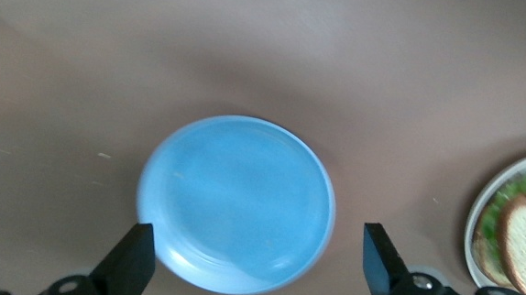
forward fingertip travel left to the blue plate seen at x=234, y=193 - 214 millimetres
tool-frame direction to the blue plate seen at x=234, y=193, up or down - down
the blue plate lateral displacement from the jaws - 43 millimetres to the left
